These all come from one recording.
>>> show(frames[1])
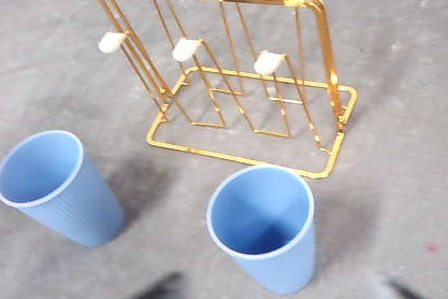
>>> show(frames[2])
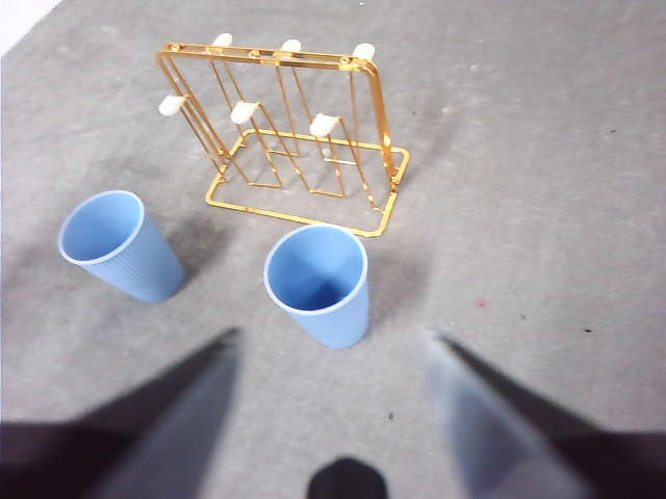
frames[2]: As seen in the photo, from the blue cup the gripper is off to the right.
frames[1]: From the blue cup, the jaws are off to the right as seen in the photo.
